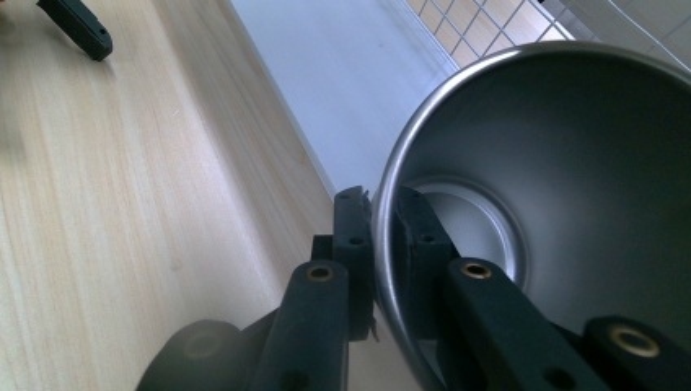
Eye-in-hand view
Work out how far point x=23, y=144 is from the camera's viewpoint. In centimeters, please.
roughly 19.1 centimetres

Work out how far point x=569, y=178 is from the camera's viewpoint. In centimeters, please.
roughly 14.9 centimetres

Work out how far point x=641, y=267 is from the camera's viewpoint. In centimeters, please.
roughly 12.6 centimetres

